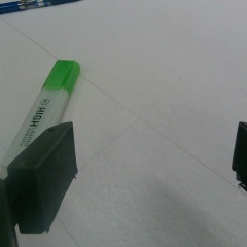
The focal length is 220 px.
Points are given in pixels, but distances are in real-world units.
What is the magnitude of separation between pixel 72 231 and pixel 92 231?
12mm

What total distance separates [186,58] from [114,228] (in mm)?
176

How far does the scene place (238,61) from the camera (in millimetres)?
222

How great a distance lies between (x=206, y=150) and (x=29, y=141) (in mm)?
127

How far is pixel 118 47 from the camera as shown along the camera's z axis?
0.247 m

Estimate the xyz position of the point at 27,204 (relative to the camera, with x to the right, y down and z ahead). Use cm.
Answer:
(-2.8, 2.4, 6.7)

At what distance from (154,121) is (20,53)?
0.172 m

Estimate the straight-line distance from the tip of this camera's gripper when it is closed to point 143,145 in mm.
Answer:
58

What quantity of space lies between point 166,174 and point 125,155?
3.3 centimetres

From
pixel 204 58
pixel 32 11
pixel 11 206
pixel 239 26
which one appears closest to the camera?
pixel 11 206

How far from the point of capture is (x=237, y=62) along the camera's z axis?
0.221 meters

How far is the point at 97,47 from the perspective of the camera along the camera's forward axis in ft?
0.822

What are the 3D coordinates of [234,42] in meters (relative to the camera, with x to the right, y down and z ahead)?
(0.123, -0.090, 0.241)

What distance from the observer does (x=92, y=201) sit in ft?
0.481

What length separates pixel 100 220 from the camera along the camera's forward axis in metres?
0.139

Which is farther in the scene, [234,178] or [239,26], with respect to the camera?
[239,26]

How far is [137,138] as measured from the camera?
0.173 metres

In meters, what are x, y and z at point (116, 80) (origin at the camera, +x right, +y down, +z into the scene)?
(-0.006, -0.041, 0.215)

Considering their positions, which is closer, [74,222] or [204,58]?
[74,222]

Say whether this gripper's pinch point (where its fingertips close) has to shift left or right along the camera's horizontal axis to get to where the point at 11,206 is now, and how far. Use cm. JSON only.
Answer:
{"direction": "left", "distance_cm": 4.5}

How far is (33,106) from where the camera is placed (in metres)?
0.181

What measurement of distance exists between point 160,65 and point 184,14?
0.111 metres

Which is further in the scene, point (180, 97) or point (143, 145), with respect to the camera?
point (180, 97)

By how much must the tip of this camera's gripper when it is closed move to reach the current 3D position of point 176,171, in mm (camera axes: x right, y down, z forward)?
(23, 27, 43)

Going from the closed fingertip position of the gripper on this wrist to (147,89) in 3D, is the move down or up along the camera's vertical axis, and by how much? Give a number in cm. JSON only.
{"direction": "up", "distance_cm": 3.7}

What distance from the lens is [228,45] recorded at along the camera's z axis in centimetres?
23.8

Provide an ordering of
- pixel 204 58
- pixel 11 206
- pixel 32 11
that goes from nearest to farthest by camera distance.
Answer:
1. pixel 11 206
2. pixel 204 58
3. pixel 32 11
